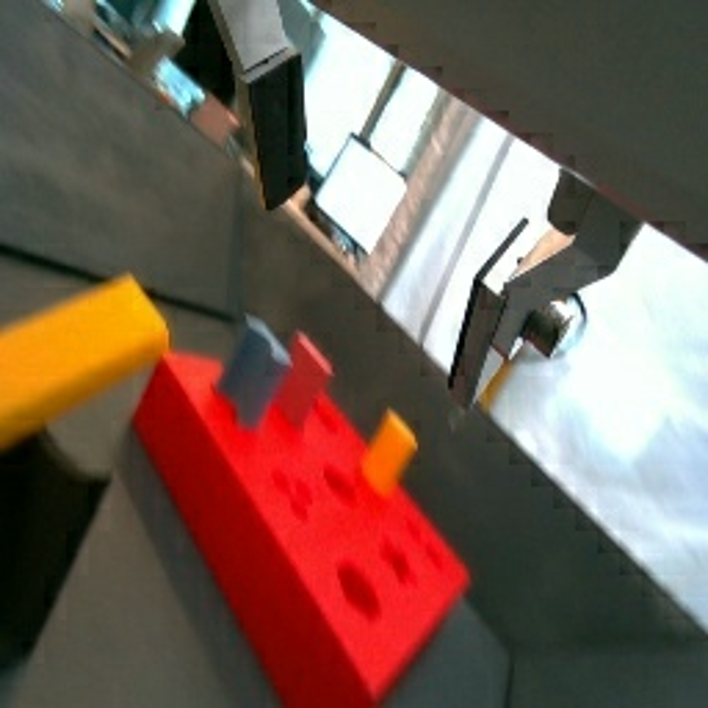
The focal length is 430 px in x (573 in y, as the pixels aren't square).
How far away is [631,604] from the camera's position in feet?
1.489

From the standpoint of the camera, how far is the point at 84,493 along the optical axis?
0.166 metres

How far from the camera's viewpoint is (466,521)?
0.518 metres

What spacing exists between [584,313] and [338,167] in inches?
91.01

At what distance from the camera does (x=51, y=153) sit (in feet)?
1.362

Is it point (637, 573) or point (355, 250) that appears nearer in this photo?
point (637, 573)

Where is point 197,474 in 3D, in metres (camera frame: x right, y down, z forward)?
(-0.101, 0.062, 0.294)

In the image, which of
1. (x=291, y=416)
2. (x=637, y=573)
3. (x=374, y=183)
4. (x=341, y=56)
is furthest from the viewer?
(x=341, y=56)

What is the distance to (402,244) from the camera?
65.1cm

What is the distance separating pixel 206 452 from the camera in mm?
292

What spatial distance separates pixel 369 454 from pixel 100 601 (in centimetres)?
25.2

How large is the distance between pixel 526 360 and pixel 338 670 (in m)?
0.469

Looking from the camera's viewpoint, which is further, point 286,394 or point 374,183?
point 374,183

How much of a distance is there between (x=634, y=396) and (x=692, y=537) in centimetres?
13.6

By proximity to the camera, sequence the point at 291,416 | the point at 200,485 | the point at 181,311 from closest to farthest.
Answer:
the point at 200,485
the point at 291,416
the point at 181,311

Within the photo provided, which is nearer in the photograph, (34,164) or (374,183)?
(34,164)

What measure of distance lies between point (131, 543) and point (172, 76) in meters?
4.106

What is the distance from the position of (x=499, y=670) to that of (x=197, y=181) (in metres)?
0.592

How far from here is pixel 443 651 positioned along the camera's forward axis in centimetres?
39.5

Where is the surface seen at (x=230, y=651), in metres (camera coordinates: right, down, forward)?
(-0.067, 0.129, 0.248)

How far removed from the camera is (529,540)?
496 mm

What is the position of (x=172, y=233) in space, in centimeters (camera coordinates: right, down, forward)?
(-22.3, -11.6, 55.4)

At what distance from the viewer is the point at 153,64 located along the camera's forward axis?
2.170m
